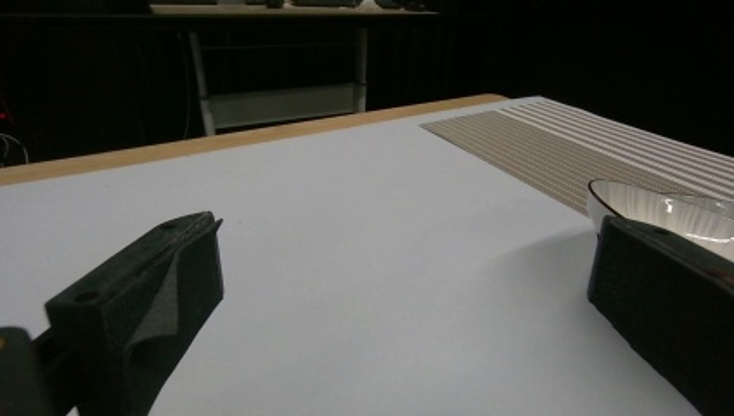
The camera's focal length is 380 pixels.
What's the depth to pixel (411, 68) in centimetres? Somewhere near 206.1 cm.
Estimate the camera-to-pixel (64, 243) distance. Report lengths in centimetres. 27.6 cm or so.
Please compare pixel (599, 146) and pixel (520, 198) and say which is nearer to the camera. Pixel (520, 198) is closer.
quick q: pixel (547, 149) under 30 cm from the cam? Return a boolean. false
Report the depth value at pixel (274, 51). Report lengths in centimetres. 162.1 cm from the camera.
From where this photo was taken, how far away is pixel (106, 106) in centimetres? Pixel (106, 106) sits about 138.9 cm away.
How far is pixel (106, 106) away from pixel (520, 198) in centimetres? 156.3 cm
